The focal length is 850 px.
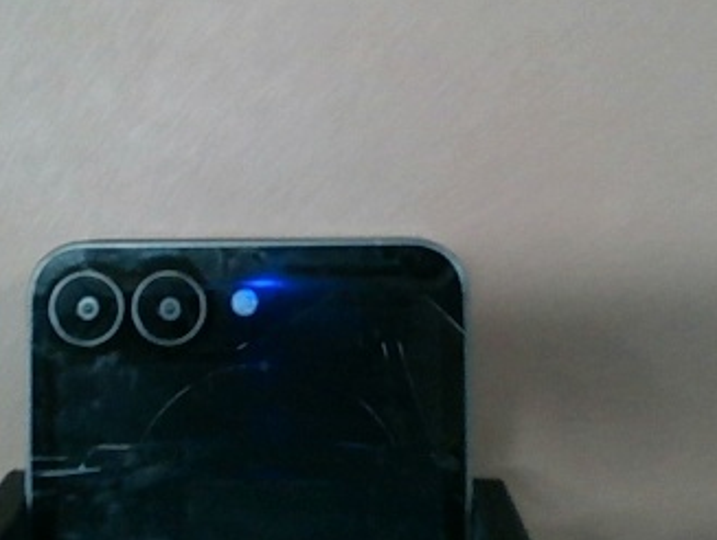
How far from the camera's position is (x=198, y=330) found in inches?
5.59

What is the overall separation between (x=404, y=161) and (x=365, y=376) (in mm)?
43

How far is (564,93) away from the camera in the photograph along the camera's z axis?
162 mm

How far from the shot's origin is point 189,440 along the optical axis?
14.3 cm

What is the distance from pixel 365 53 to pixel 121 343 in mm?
70

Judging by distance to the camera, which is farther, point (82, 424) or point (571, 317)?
point (571, 317)

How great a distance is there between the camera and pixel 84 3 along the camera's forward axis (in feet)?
0.524

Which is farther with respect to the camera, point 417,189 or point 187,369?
point 417,189

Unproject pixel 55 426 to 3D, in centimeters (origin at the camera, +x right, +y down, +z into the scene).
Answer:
(-5.1, 2.6, 14.1)

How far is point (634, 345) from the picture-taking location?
0.540 ft

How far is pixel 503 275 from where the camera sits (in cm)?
16.4

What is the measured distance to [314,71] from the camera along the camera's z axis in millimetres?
161

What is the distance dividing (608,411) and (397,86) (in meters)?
0.073

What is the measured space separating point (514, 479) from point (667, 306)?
0.144 feet

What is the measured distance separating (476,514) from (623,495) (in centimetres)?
3.9

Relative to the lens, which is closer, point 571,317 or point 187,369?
point 187,369

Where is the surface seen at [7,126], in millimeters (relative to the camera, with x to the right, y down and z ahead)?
(-69, -28, 161)

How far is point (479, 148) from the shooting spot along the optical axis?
162 millimetres

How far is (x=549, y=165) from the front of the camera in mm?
163

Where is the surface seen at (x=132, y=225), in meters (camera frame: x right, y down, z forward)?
(-0.044, -0.009, 0.162)

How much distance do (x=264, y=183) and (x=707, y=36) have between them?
0.293ft
